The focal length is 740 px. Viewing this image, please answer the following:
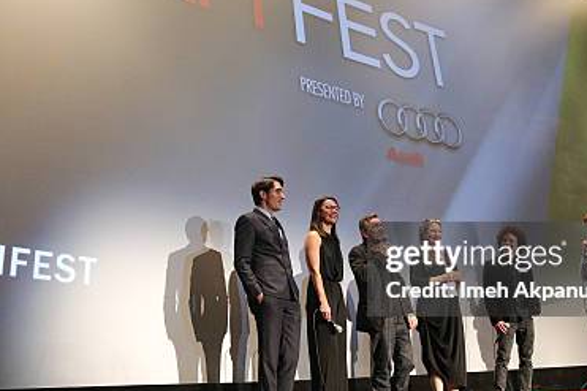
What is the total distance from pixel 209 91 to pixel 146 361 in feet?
5.21

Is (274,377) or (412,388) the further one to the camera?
(412,388)

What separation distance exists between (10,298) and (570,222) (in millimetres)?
4781

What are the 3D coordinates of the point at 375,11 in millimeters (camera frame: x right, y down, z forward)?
(616, -1374, 5521)

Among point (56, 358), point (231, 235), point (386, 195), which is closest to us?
point (56, 358)

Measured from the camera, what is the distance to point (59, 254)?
143 inches

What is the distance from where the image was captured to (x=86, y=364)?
3653mm

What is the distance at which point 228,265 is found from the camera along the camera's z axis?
435 centimetres

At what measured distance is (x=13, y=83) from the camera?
11.8ft

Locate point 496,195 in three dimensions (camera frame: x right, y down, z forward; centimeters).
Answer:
(160, 0, 592)

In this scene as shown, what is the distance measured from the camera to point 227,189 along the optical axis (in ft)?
14.4

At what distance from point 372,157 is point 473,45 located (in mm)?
1646

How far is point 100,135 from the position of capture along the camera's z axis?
3878 mm

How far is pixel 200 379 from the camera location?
13.3 ft

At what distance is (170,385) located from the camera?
3929mm

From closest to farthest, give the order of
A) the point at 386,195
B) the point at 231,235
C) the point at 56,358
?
the point at 56,358 → the point at 231,235 → the point at 386,195

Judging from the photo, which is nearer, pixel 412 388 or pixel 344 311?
pixel 344 311

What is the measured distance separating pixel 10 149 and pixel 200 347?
1.47 m

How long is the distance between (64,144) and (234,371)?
1.57 meters

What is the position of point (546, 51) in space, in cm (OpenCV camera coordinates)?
(228, -130, 668)

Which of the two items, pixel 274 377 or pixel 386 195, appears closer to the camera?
pixel 274 377

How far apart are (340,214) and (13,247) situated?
218 cm

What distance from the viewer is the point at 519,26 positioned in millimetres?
6519
